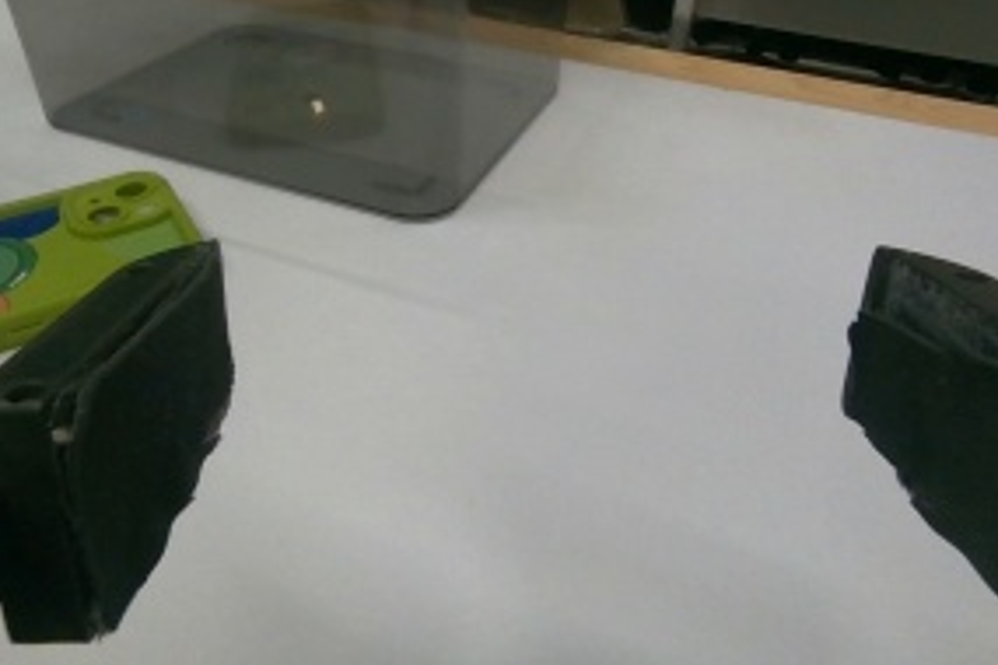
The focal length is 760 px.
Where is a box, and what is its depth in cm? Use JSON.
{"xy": [288, 19], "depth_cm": 27.7}
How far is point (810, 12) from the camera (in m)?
1.608
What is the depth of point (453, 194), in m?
0.305
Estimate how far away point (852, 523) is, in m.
0.194
